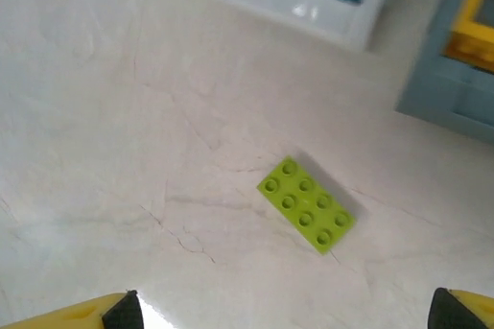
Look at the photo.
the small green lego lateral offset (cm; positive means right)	2
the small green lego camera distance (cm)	25
